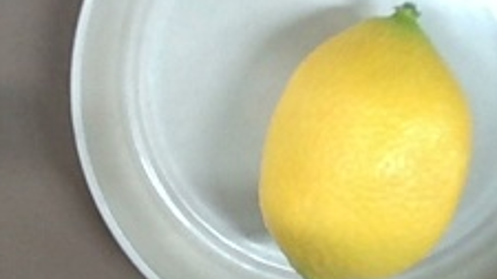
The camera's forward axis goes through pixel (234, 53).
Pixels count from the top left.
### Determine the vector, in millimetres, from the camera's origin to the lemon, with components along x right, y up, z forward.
(39, -28, 249)

